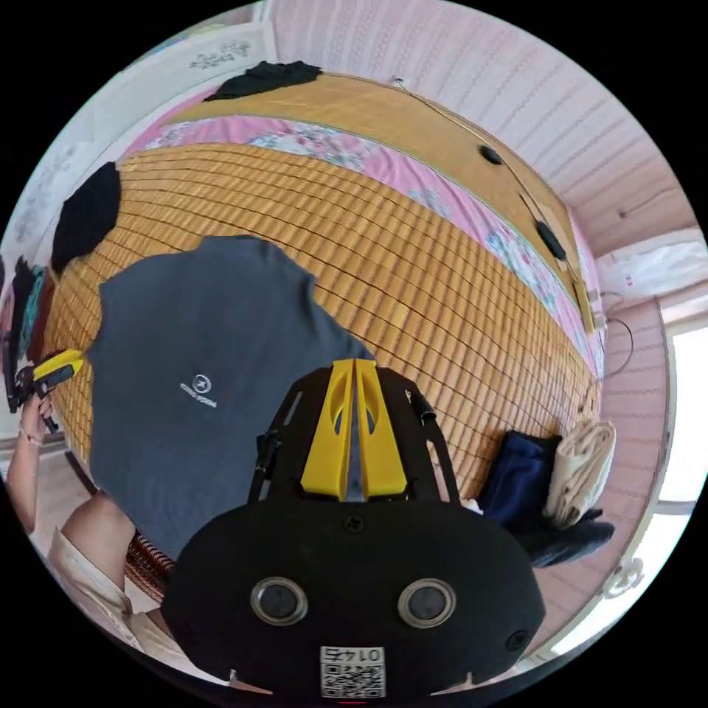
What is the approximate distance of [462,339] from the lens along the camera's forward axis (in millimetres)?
357

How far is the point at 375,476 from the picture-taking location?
0.200ft

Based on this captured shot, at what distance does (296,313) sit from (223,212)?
0.28 metres

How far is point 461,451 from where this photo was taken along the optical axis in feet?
1.10

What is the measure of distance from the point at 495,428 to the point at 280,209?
0.61 metres

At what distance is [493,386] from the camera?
36.2cm

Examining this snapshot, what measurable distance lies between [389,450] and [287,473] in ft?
0.12

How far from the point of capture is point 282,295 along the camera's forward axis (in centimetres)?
30.5

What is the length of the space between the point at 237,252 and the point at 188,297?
0.380 feet

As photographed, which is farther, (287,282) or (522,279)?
(522,279)

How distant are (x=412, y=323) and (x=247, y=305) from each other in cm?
27.4

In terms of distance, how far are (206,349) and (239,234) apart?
0.22m

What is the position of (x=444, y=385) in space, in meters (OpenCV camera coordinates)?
(0.162, 0.041, 0.341)

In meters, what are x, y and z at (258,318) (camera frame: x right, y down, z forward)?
(-0.145, -0.067, 0.298)

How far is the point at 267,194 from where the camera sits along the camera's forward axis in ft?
1.06

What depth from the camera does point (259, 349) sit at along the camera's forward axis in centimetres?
29.5

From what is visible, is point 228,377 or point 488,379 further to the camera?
point 488,379

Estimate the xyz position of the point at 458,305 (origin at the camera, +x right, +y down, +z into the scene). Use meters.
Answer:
(0.207, -0.109, 0.363)

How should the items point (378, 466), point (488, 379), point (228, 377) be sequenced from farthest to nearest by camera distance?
point (488, 379), point (228, 377), point (378, 466)

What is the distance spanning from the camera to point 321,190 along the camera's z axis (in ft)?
1.12

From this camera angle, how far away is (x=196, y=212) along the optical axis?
293mm

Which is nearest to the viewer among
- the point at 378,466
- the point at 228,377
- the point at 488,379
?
the point at 378,466
